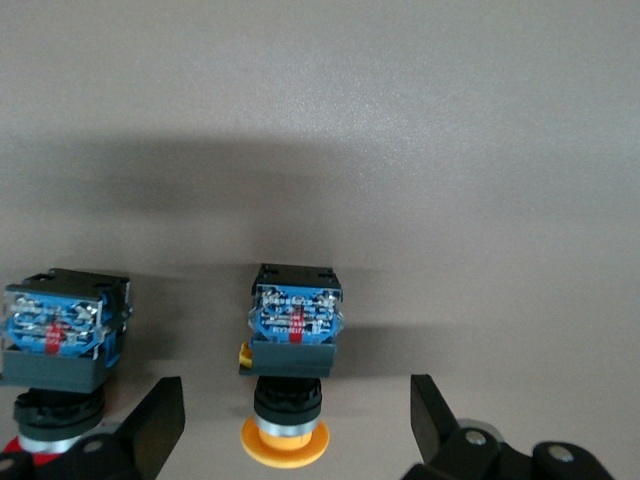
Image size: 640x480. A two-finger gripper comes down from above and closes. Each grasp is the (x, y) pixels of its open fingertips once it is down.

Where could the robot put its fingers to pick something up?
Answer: [[226, 310], [359, 321]]

